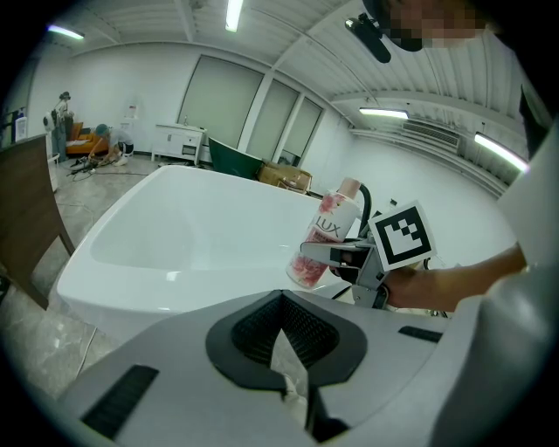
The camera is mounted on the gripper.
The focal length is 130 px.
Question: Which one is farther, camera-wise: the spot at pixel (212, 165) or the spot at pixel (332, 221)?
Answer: spot at pixel (212, 165)

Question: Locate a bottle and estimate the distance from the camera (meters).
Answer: (323, 237), 0.22 m

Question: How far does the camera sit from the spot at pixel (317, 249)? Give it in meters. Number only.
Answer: 0.20

